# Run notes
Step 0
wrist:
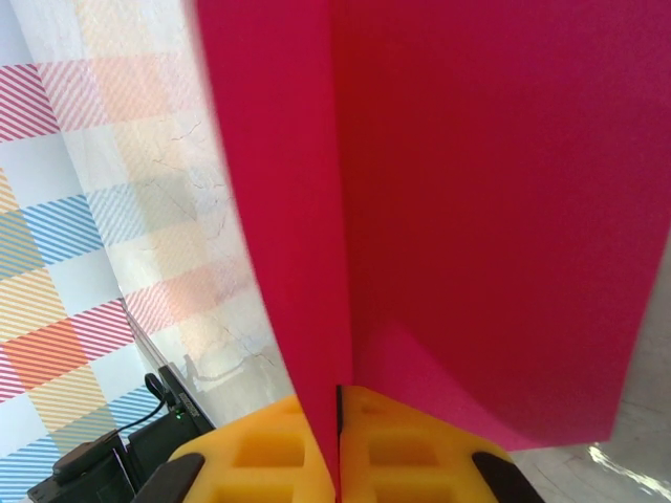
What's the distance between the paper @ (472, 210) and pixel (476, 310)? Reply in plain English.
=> About 0.022 meters.
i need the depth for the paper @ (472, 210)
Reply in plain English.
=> Somewhere near 0.078 meters.
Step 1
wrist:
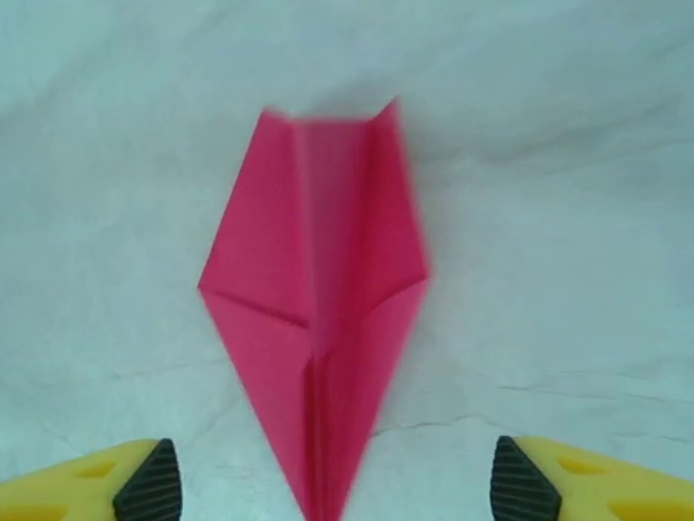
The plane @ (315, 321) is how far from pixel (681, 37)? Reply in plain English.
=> Straight line: 0.217 meters.
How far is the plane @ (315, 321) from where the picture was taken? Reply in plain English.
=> Looks like 0.270 meters.
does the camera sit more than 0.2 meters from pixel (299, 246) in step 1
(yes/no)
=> Yes
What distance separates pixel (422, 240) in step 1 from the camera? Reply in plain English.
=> It's about 0.272 meters away.
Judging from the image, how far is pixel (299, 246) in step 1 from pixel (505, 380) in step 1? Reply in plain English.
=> They're about 0.112 meters apart.
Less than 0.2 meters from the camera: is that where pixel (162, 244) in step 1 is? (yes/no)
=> No
